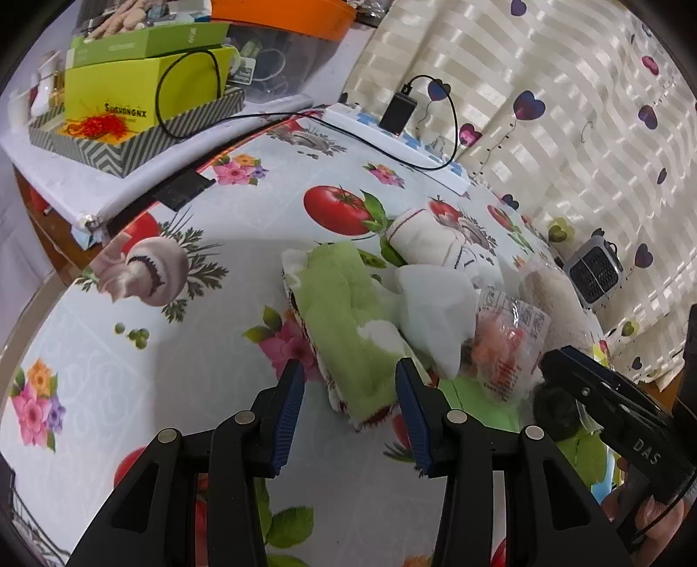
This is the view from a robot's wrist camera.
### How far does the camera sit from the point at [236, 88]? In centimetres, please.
27.6 centimetres

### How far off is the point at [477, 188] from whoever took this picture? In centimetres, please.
45.8 centimetres

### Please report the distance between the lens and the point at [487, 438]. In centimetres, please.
6.3 centimetres

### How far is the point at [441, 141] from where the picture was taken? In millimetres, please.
445 millimetres

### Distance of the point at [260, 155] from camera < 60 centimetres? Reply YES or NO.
YES

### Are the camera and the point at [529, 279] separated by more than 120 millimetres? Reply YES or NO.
YES

